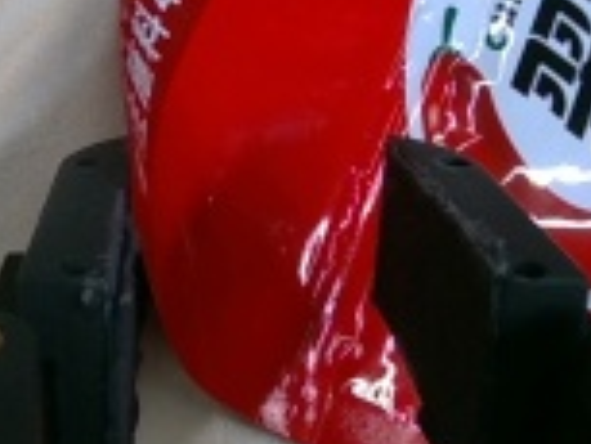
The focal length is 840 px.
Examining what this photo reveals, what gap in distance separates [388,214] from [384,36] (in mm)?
41

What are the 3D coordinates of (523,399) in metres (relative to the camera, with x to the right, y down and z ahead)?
(0.019, 0.015, 0.077)

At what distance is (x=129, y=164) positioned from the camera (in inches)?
3.68

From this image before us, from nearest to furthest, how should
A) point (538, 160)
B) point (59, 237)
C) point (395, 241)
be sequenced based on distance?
1. point (59, 237)
2. point (395, 241)
3. point (538, 160)

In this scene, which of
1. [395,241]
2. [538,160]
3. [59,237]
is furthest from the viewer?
[538,160]

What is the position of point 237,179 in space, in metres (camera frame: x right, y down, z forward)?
(-0.007, -0.005, 0.100)

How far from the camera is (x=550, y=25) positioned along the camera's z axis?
0.142 meters

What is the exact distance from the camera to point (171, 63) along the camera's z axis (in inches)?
4.03

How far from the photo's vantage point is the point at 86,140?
11.0cm

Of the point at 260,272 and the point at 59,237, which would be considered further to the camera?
the point at 260,272

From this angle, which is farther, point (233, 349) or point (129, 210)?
point (233, 349)

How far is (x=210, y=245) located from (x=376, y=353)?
0.102ft

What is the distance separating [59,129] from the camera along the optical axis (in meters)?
0.112

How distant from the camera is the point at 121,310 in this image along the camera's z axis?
0.247 feet

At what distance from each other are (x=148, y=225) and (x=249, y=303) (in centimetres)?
1.7

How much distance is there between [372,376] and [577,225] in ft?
0.137

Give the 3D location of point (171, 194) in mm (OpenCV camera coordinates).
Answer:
(-15, -3, 97)

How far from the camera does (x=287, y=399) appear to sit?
11.7cm

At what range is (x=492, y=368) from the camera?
0.076 meters

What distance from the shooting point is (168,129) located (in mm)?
98

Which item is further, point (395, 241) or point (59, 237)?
point (395, 241)
